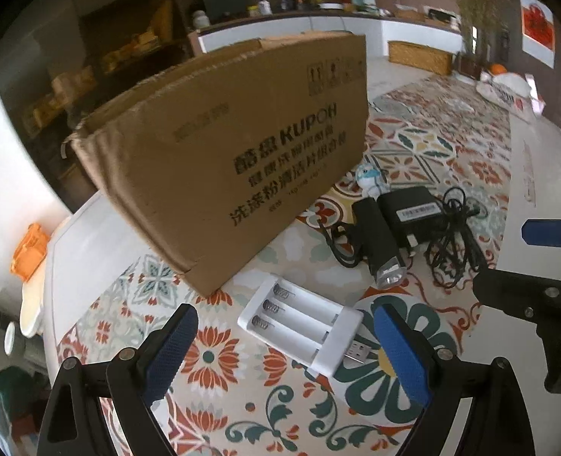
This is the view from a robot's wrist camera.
the large brown cardboard box at column 228, row 166 distance from lens = 0.13 metres.
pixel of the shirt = Not in the image.
depth reading for pixel column 135, row 354 = 0.06 metres.
black flashlight position in the image = column 380, row 246
